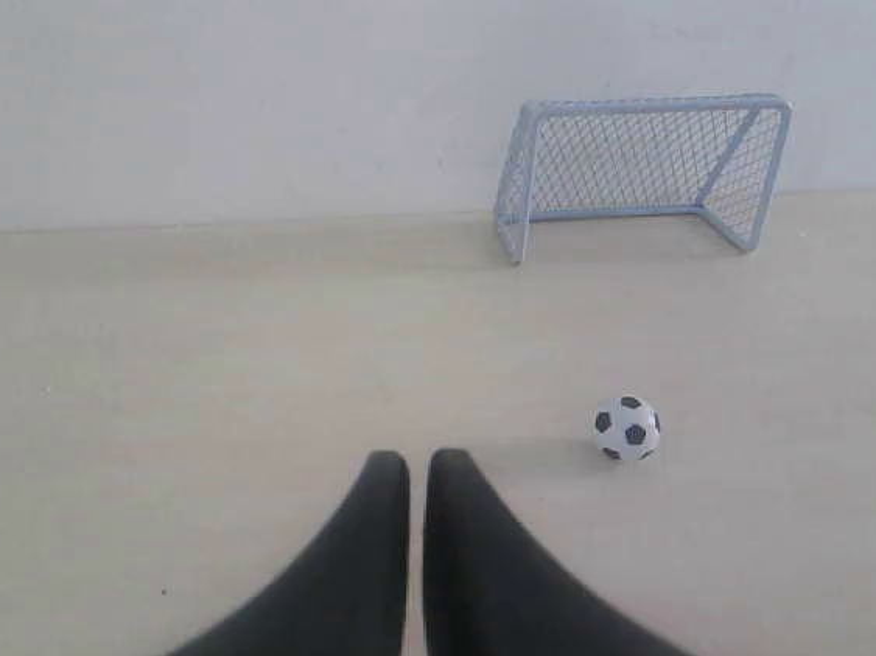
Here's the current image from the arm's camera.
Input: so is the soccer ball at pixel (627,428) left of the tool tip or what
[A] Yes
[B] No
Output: B
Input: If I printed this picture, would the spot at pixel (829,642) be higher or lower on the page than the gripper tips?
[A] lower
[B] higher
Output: A
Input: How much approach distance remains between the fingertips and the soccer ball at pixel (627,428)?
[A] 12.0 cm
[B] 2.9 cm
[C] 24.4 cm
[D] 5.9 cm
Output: C
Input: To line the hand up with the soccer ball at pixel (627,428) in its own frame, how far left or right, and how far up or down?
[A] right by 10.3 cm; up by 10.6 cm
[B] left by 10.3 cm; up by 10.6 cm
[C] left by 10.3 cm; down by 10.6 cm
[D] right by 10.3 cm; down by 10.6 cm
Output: D
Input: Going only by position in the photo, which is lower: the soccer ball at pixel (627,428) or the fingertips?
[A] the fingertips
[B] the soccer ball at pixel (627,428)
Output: A
